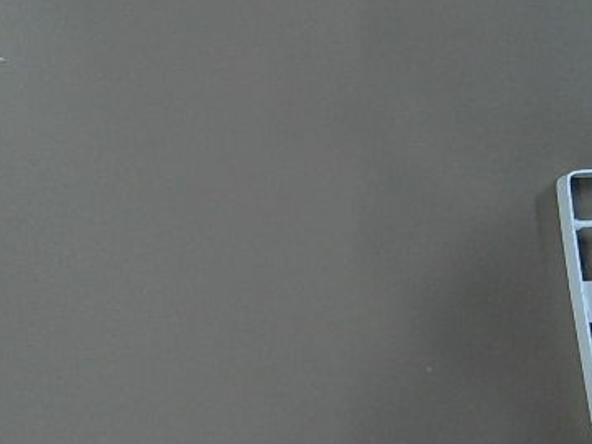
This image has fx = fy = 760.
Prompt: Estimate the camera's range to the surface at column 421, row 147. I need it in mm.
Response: I'd estimate 398 mm.

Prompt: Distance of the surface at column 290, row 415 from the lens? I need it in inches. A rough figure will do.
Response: That's 15 in.

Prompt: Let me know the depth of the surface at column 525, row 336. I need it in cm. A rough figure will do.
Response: Around 39 cm.

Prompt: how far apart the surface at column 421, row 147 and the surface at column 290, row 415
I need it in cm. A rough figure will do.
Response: roughly 15 cm

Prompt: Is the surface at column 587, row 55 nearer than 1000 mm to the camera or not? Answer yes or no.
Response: Yes

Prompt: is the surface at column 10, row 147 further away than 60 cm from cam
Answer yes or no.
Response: No

